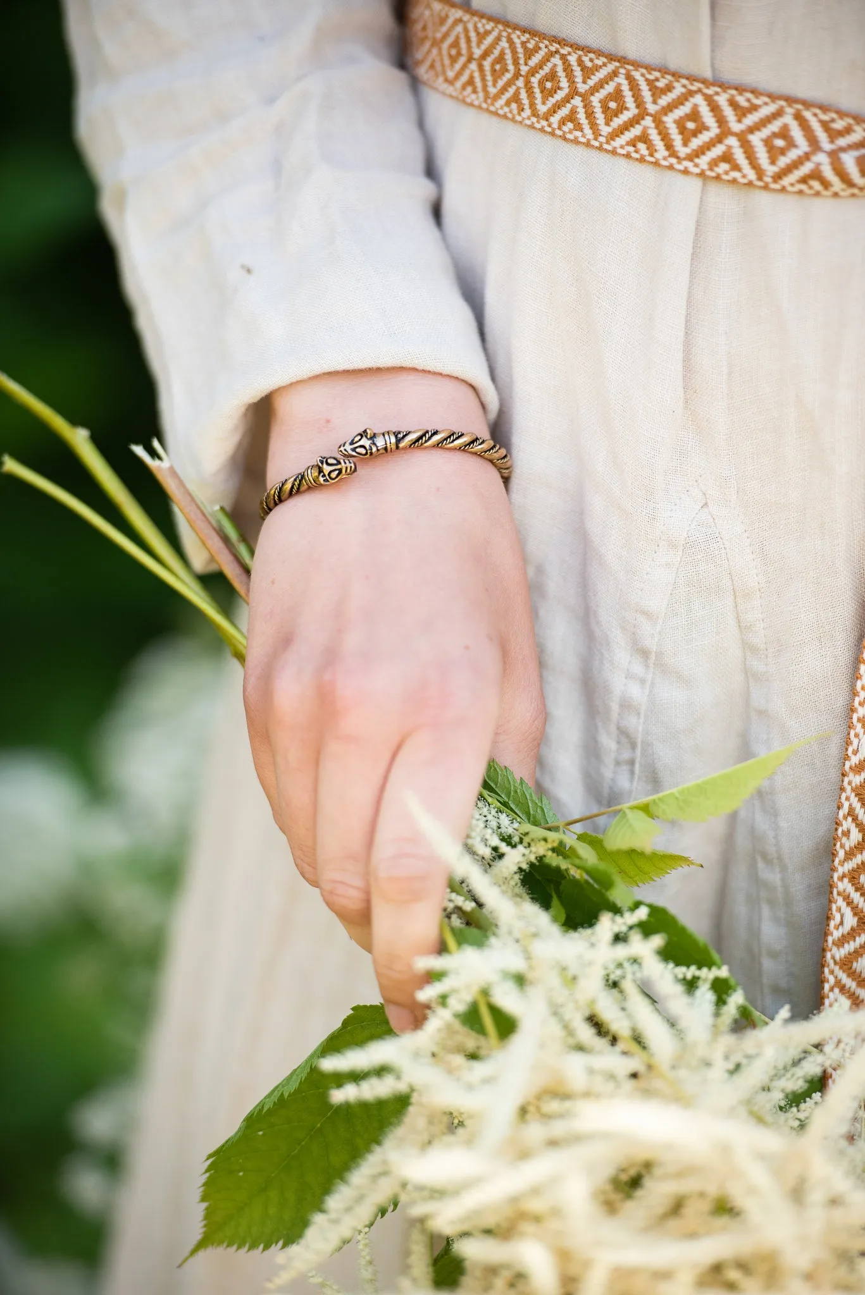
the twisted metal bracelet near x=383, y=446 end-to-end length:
6.3 centimeters
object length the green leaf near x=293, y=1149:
7.3 centimeters
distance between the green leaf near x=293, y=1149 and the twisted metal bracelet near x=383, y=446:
18.0 centimeters
